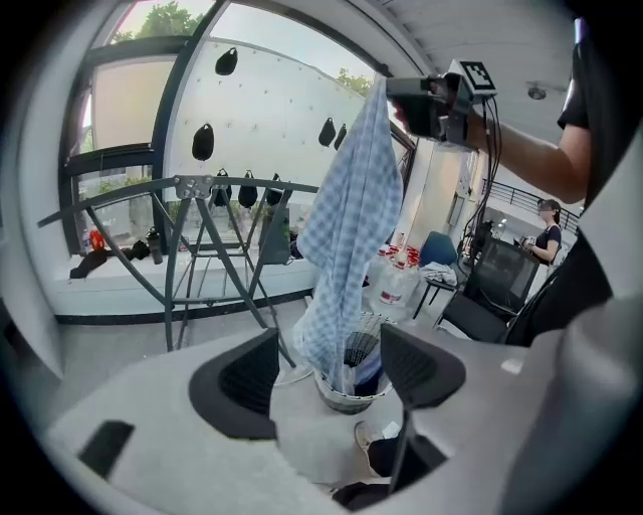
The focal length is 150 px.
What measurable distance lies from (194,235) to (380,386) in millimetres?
1566

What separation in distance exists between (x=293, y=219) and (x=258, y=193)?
537mm

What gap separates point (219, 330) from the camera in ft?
2.685

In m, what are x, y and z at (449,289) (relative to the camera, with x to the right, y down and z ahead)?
(1.127, 0.332, 1.144)

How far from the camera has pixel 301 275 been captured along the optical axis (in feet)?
4.000

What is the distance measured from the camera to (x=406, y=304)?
58.06 inches

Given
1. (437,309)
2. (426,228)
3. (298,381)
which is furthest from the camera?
(426,228)

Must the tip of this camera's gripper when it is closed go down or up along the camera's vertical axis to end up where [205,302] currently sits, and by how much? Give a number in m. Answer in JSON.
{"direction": "down", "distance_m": 0.107}

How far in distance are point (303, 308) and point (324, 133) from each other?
1.537 meters

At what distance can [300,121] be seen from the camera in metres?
0.997

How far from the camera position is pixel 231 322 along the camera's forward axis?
90.6 centimetres

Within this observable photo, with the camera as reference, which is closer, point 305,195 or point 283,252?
point 283,252

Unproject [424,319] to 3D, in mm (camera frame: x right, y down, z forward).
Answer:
(1000, 678, 1317)

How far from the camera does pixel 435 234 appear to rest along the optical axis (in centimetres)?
143.1

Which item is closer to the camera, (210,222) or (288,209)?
(210,222)

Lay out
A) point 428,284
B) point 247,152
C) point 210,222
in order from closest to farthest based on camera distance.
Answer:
1. point 210,222
2. point 247,152
3. point 428,284

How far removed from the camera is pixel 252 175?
1.009m

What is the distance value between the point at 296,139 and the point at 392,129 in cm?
120.5

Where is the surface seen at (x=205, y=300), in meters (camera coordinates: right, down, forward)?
(-0.389, 0.153, 0.402)

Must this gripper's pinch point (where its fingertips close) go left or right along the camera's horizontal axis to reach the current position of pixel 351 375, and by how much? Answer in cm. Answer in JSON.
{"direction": "right", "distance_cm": 12.9}

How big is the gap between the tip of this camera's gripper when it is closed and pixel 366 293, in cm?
141.6

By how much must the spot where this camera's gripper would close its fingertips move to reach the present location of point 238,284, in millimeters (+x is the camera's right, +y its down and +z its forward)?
(-268, 39, 299)

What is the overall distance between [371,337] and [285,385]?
521 mm

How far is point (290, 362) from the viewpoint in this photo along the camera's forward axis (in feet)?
2.328

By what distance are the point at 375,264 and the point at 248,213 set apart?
120.5 centimetres

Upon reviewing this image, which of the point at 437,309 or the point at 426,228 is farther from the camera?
the point at 426,228

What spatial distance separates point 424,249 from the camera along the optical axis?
141.0cm
